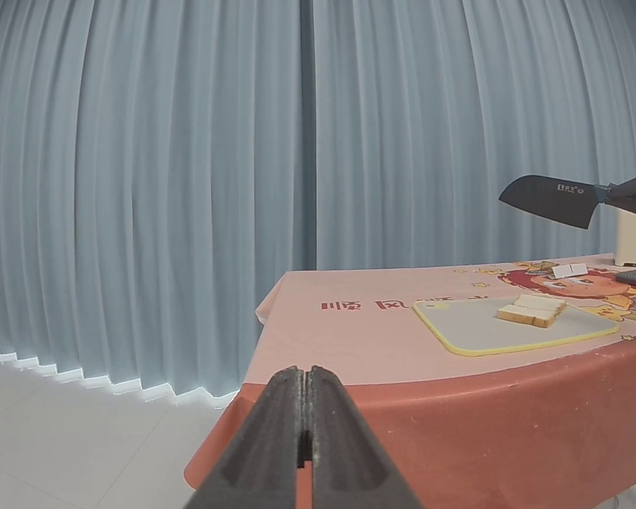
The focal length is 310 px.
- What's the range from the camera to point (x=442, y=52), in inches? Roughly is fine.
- Maybe 48 in.
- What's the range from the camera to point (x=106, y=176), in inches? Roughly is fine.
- Maybe 48 in.
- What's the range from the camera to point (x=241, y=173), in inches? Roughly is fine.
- Maybe 49 in.
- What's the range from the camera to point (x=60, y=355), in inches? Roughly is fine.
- Maybe 53 in.
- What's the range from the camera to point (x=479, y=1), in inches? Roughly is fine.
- Maybe 46 in.
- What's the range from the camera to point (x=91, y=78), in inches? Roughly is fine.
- Maybe 45 in.
